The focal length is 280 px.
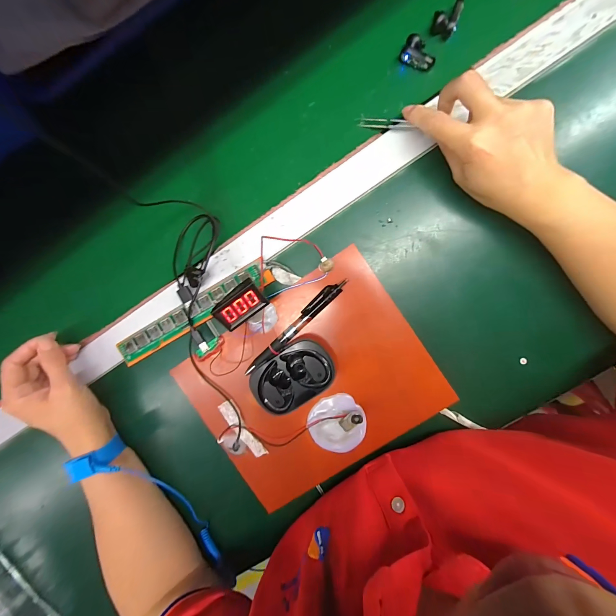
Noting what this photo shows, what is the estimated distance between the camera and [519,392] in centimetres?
30.9

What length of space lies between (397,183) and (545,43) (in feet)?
0.63

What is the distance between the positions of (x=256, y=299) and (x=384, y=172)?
19.1 centimetres

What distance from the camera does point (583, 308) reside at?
29.1cm

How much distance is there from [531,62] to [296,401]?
412mm

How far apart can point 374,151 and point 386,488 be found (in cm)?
33.9

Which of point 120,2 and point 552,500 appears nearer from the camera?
point 552,500

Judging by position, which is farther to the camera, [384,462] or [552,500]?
[384,462]

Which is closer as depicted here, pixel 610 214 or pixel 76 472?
pixel 610 214

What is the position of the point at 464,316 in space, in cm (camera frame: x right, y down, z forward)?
(17.4, 0.9, 31.7)

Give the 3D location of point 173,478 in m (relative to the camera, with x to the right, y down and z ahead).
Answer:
(-0.167, 0.211, 0.353)

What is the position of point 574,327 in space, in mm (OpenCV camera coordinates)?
(276, 20, 295)

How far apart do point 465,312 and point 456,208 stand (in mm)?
113

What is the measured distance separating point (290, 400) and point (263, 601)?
16.8cm

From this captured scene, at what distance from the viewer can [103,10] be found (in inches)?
10.95

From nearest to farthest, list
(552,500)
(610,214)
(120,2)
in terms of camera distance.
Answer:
1. (552,500)
2. (610,214)
3. (120,2)

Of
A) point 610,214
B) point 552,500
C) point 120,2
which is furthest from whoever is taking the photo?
point 120,2

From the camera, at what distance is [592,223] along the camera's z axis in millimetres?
250

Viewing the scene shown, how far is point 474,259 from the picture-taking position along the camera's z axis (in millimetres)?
308

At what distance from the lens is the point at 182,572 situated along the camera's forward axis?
1.051ft

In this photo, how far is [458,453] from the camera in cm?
26.4

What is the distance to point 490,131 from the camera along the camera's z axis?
23.4 cm

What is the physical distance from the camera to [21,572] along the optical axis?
1.189 ft
